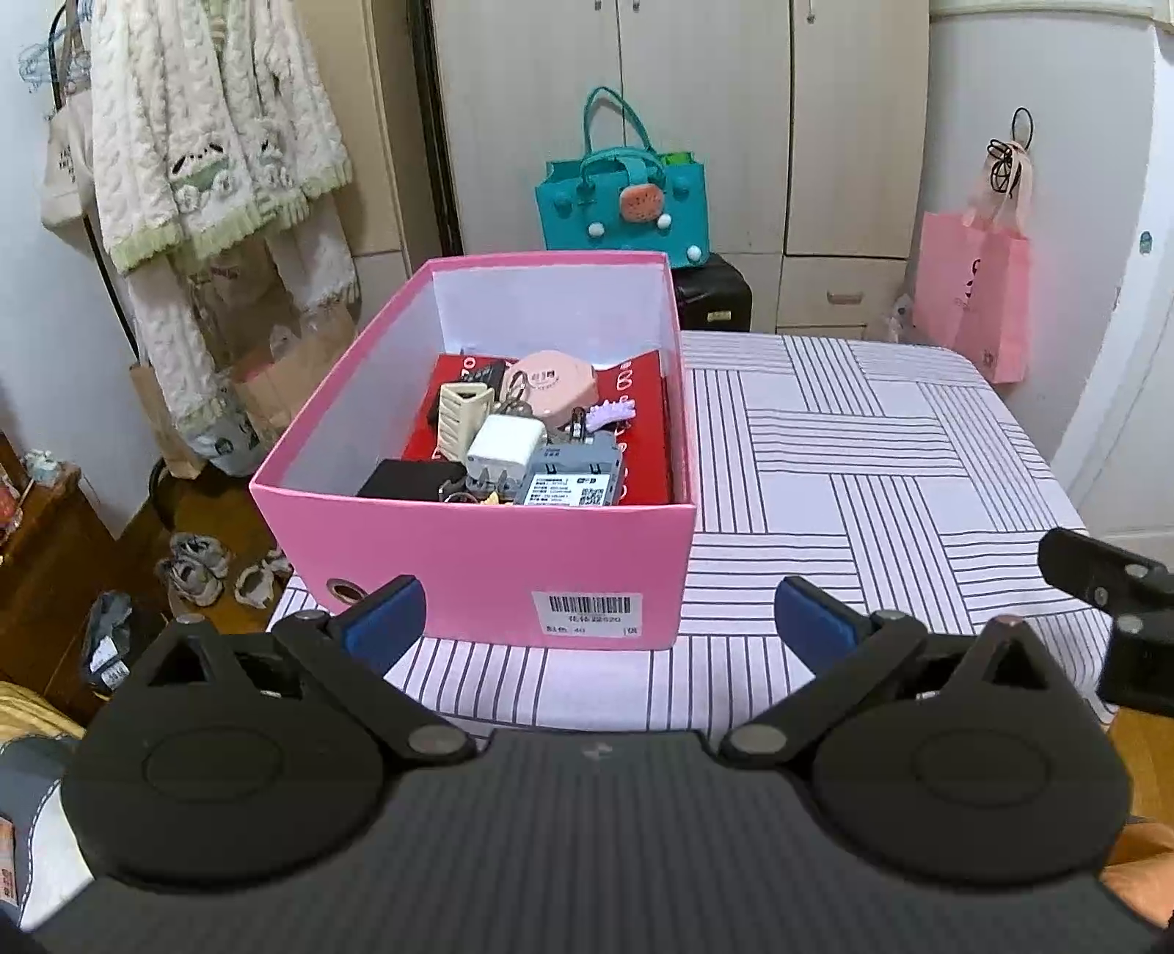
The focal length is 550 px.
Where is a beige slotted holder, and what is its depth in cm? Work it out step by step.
Position in the image: (462, 412)
Endpoints: (463, 463), (467, 382)
Apparent size = sqrt((467 - 463)**2 + (463 - 382)**2) = 81 px
True size ~ 5.7 cm
Depth = focal length * true size / apparent size = 550 * 5.7 / 81 = 38.7 cm
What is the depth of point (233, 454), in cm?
110.7
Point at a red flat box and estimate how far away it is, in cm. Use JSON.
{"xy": [638, 434], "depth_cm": 37.3}
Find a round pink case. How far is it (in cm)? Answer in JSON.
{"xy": [554, 386], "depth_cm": 40.0}
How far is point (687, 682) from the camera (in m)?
0.260
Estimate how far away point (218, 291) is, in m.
1.152
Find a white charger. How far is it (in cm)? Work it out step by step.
Position in the image: (506, 445)
Endpoints: (489, 480), (521, 416)
Apparent size = sqrt((521 - 489)**2 + (480 - 416)**2) = 72 px
True size ~ 4.7 cm
Depth = focal length * true size / apparent size = 550 * 4.7 / 72 = 35.9 cm
